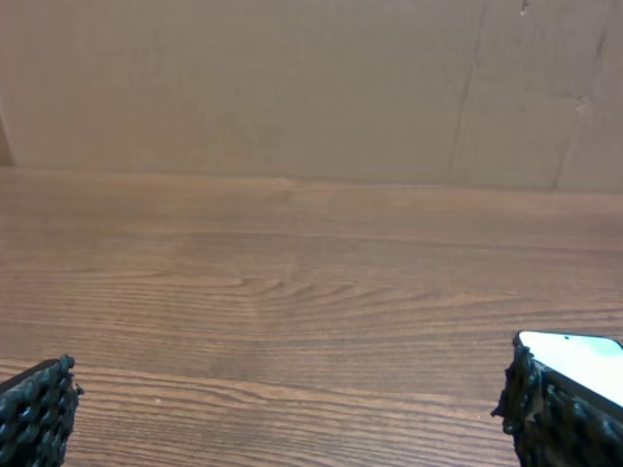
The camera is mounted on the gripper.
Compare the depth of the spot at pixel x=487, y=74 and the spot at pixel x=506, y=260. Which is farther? the spot at pixel x=487, y=74
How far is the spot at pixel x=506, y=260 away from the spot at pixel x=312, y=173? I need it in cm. around 28.5 centimeters
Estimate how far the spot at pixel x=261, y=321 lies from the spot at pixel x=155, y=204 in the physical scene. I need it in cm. around 26.7 centimeters
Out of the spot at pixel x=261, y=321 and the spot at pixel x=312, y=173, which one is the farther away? the spot at pixel x=312, y=173
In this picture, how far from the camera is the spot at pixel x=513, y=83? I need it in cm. around 55.4 centimeters
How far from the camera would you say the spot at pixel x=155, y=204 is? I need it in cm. around 53.5 centimeters
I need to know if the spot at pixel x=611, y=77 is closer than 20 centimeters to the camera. no
